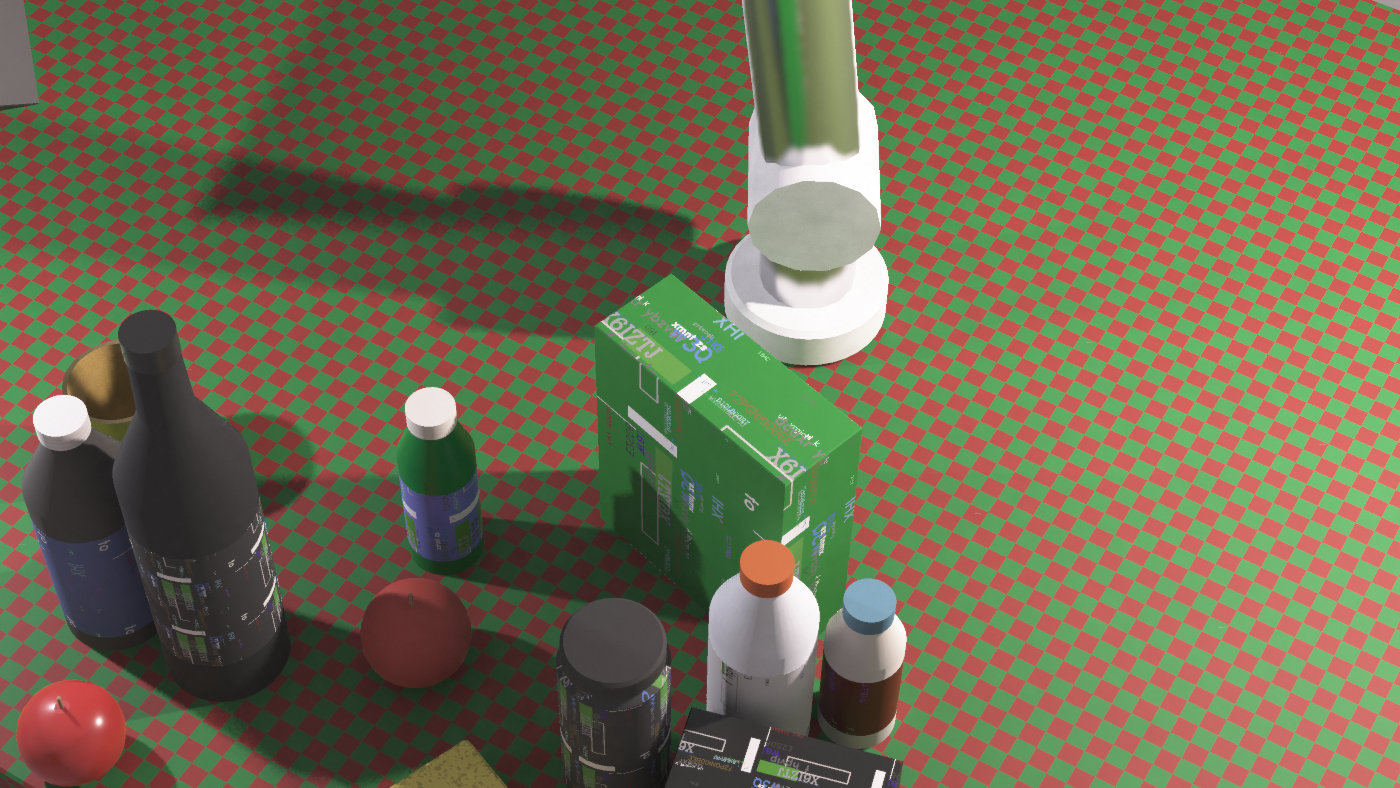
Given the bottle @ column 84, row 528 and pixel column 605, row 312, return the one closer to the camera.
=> the bottle @ column 84, row 528
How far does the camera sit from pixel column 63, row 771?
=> 1.38 m
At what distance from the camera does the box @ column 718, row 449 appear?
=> 1.36 m
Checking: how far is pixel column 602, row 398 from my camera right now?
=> 1.45 m
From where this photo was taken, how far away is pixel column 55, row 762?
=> 1.38 m
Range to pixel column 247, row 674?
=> 1.44 m
